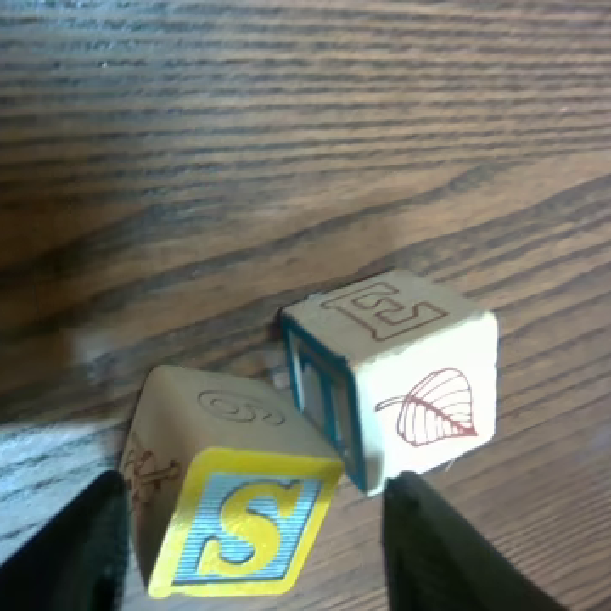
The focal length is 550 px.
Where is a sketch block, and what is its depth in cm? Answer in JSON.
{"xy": [391, 340], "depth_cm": 9.7}
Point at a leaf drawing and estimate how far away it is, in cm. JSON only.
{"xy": [437, 404], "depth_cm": 10.0}
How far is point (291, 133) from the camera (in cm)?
10.5
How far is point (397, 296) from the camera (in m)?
0.112
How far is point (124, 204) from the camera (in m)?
0.098
